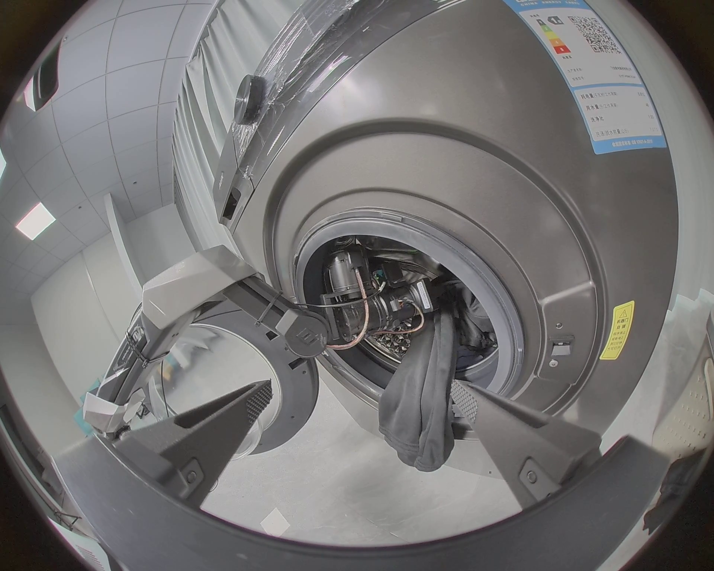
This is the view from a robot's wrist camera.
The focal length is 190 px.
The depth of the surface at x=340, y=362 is 36.3 centimetres.
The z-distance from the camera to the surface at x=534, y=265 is 9.8 centimetres.
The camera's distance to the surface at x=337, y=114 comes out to 11.6 centimetres.
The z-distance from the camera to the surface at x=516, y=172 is 7.8 centimetres.
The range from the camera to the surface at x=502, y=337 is 13.2 centimetres.
